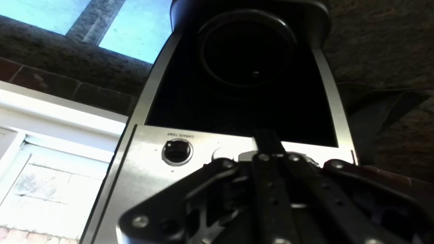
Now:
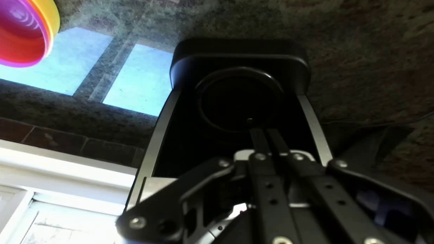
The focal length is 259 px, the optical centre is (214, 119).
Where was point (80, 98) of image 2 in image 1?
[71, 36]
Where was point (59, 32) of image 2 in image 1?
out of view
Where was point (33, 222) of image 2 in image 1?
[26, 163]
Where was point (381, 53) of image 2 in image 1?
[415, 5]
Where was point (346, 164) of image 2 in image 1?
on the gripper
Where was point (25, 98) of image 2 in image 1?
[10, 33]
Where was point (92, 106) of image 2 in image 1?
[84, 47]
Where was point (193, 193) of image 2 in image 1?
on the gripper
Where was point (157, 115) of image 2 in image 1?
[153, 61]
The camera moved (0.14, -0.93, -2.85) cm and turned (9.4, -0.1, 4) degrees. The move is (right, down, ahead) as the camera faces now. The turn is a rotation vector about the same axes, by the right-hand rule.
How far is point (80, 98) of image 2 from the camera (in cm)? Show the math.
In image 1: (71, 36)
Lens distortion: small
With the camera's turn undone = (71, 36) rotated by (-9.4, 0.1, -4) degrees = (73, 91)
Parallax in x = 73 - 80 = -7 px, too small to triangulate
Depth by eye ~ 46.4 cm
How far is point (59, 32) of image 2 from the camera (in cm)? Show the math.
In image 1: out of view, so can't triangulate
Depth by eye ~ 37.6 cm
